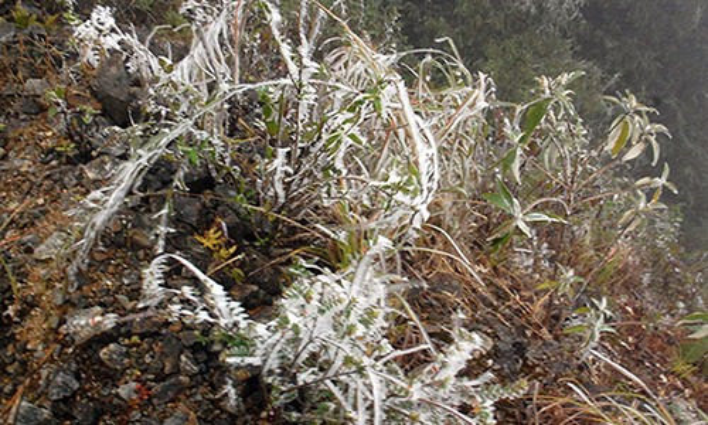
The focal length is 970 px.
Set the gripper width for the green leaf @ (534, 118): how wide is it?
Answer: around 0.03 metres
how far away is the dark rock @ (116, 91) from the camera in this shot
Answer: around 1.74 metres
